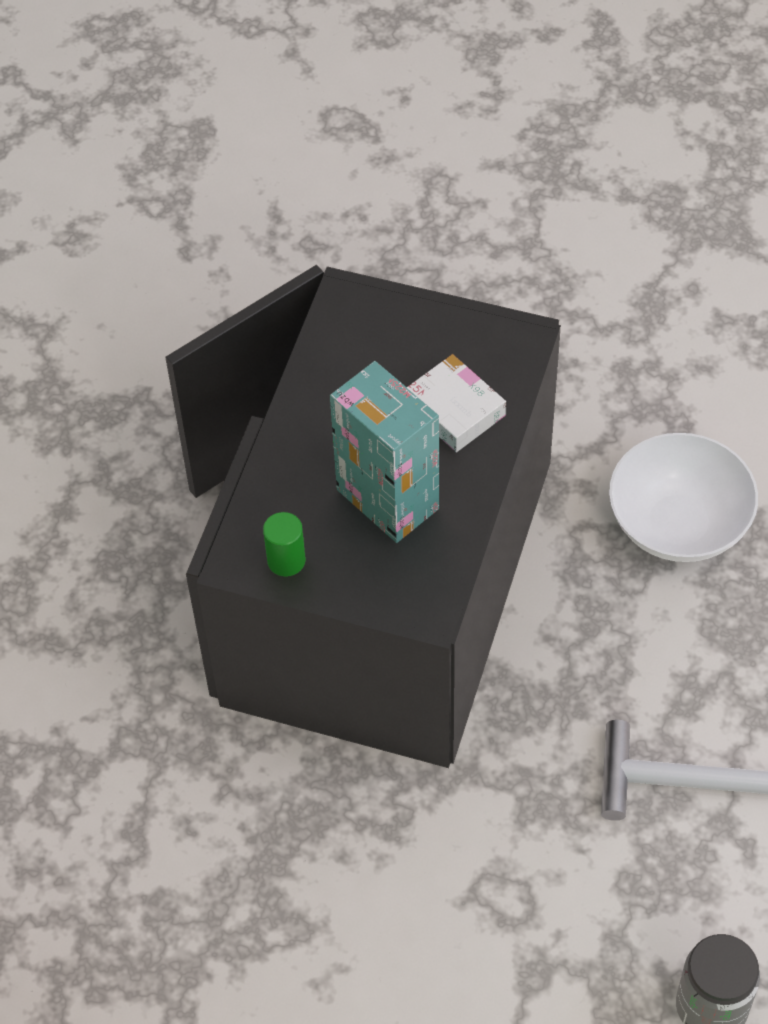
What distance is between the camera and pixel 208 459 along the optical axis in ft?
8.390

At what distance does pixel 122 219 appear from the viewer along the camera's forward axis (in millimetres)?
2841

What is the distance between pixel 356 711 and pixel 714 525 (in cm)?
50.9

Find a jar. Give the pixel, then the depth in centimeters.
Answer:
[718, 982], 214.7 centimeters

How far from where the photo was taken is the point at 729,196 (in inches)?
111.76

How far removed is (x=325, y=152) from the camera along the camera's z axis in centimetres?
289.6

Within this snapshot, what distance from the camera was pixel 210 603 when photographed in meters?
2.249

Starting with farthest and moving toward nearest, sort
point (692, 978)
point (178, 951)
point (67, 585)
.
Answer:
1. point (67, 585)
2. point (178, 951)
3. point (692, 978)

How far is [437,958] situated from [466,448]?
540mm

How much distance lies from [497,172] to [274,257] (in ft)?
1.062

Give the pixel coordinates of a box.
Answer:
(386, 451)

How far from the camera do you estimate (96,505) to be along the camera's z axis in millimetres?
2602

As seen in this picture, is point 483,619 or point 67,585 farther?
point 67,585

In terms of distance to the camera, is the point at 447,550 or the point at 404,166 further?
the point at 404,166

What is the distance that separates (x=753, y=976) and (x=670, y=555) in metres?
0.527

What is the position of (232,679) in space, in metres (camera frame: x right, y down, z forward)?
(-0.167, 0.184, 2.383)

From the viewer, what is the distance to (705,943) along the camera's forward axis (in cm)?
216.9

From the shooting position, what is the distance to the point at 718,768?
237.1 centimetres

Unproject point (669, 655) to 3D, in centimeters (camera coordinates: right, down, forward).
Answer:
(32.6, 16.4, 247.4)
